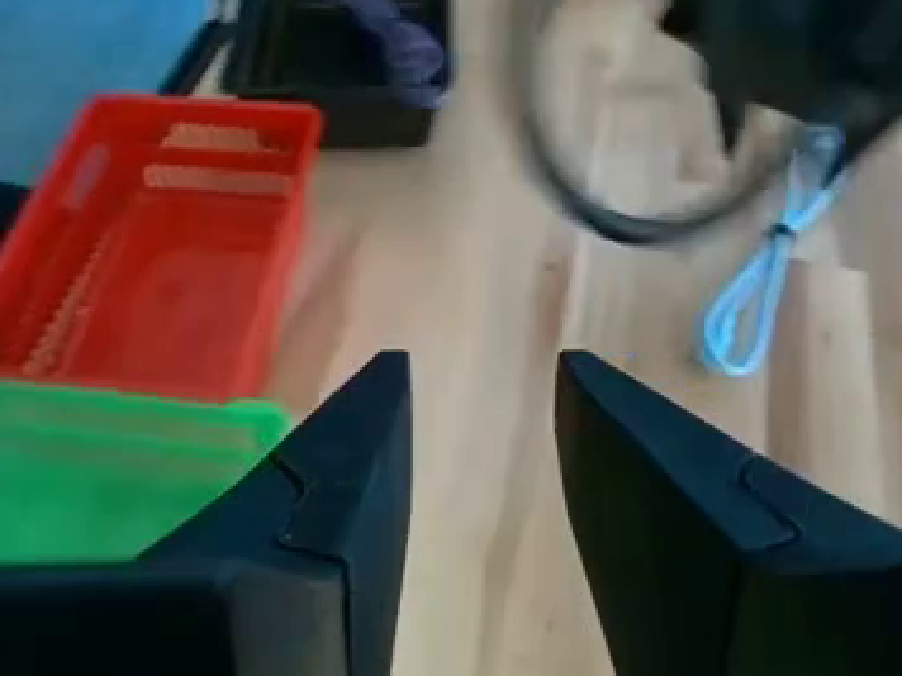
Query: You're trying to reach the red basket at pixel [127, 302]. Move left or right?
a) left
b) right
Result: a) left
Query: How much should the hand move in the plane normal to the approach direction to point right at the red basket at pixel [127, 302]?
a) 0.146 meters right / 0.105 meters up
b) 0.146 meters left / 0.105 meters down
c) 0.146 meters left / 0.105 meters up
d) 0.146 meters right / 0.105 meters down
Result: b) 0.146 meters left / 0.105 meters down
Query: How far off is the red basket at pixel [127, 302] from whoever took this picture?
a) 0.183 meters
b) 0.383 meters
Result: b) 0.383 meters
